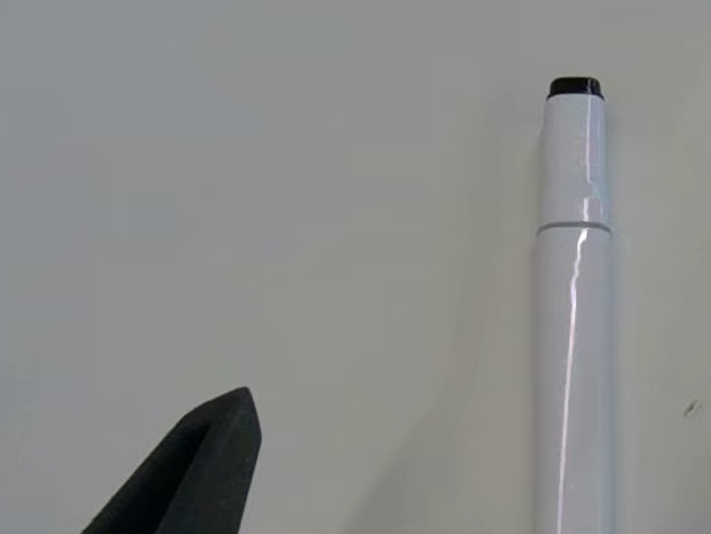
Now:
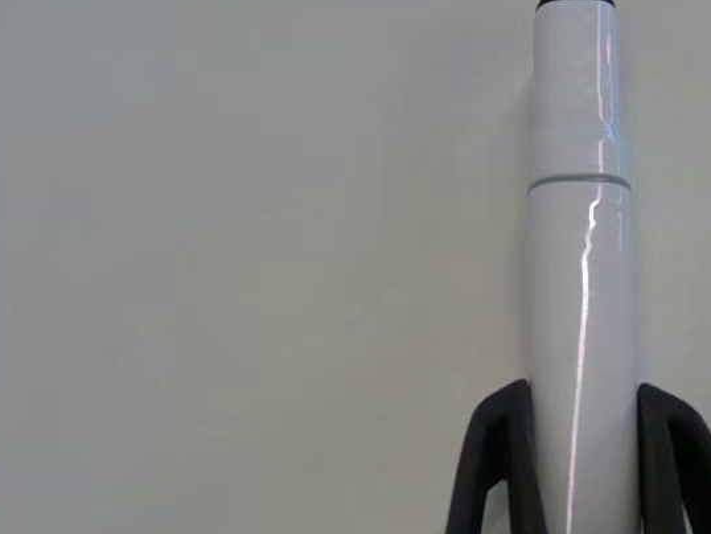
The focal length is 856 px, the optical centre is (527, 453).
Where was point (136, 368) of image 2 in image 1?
[215, 375]
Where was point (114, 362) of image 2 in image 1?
[198, 372]
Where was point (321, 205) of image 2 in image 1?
[346, 246]
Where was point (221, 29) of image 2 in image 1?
[262, 111]
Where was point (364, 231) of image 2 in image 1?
[379, 264]
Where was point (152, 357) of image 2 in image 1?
[226, 366]
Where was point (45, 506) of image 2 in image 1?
hidden
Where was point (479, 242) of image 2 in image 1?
[466, 269]
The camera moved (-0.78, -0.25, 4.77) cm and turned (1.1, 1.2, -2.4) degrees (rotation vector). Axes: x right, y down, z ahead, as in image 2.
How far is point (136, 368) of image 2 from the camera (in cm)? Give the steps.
Same point in image 1: (215, 375)
Lens distortion: small
With the camera's turn undone = (215, 375) rotated by (-1.1, -1.2, 2.4) degrees = (198, 378)
Parallax in x = 198 − 136 = 62 px
Pixels from centre = 198 − 527 = -329 px
Depth = (focal length × move right − pixels from centre × move ahead) ÷ parallax = (856 × (-0.78) − (-329) × 4.77) ÷ 62 = (-667.68 − (-1569.33)) ÷ 62 = 901.65 ÷ 62 = 14.5 cm
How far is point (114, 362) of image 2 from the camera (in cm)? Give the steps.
Same point in image 1: (198, 372)
Lens distortion: small
With the camera's turn undone = (198, 372) rotated by (-1.1, -1.2, 2.4) degrees = (181, 374)
Parallax in x = 181 − 114 = 67 px
Pixels from centre = 181 − 527 = -346 px
Depth = (focal length × move right − pixels from centre × move ahead) ÷ parallax = (856 × (-0.78) − (-346) × 4.77) ÷ 67 = (-667.68 − (-1650.42)) ÷ 67 = 982.74 ÷ 67 = 14.7 cm
